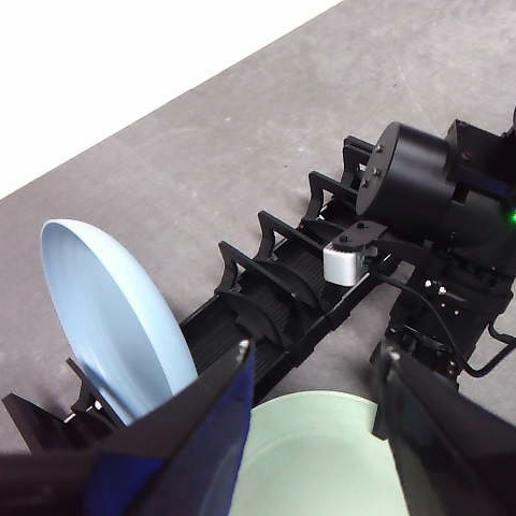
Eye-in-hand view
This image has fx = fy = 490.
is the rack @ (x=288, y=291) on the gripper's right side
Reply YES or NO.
NO
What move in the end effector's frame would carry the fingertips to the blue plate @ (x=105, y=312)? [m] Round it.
0.17 meters to the left, 0.11 meters down, 0.26 meters forward
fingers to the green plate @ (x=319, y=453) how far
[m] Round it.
0.29 meters
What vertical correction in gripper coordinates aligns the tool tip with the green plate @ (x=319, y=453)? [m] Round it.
0.21 meters down
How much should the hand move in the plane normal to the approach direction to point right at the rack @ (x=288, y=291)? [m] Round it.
0.02 meters to the left, 0.10 meters down
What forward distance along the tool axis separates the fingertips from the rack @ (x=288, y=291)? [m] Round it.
0.27 meters
